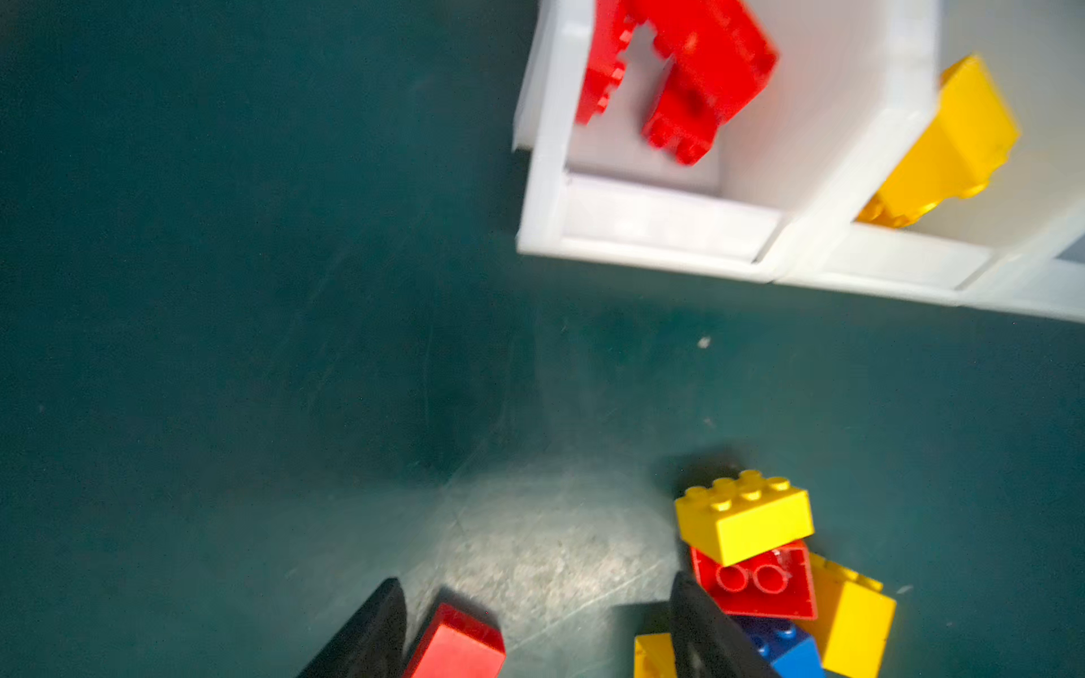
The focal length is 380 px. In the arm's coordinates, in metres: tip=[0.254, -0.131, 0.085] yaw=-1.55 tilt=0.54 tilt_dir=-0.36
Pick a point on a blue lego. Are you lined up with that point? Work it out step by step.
Blue lego: pixel (781, 641)
Where the gripper would land: (494, 498)
Error right in the picture ≈ 0.126 m
Error up in the picture ≈ -0.062 m
Picture right, in the arm's axes = (cos(yaw), sin(yaw)) = (cos(-1.55), sin(-1.55)) = (0.021, -1.000)
Picture up, in the arm's axes = (-sin(yaw), cos(yaw)) = (1.000, 0.021)
Move = error right × picture right + error up × picture up = 0.126 × (0.021, -1.000) + (-0.062) × (1.000, 0.021) = (-0.059, -0.127) m
Target = tip + move = (0.254, -0.131) + (-0.059, -0.127) = (0.195, -0.258) m
Length of the move = √((-0.059)² + (-0.127)²) = 0.140 m
Lined up (within 0.02 m)? 0.140 ≥ 0.02, so no
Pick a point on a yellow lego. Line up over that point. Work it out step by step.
Yellow lego: pixel (740, 518)
Where the gripper would land: (494, 498)
Error right in the picture ≈ 0.101 m
Error up in the picture ≈ -0.007 m
Picture right, in the arm's axes = (cos(yaw), sin(yaw)) = (cos(-1.55), sin(-1.55)) = (0.021, -1.000)
Picture up, in the arm's axes = (-sin(yaw), cos(yaw)) = (1.000, 0.021)
Move = error right × picture right + error up × picture up = 0.101 × (0.021, -1.000) + (-0.007) × (1.000, 0.021) = (-0.005, -0.101) m
Target = tip + move = (0.254, -0.131) + (-0.005, -0.101) = (0.249, -0.232) m
Length of the move = √((-0.005)² + (-0.101)²) = 0.101 m
Lined up before moving (within 0.02 m)? 0.101 ≥ 0.02, so no
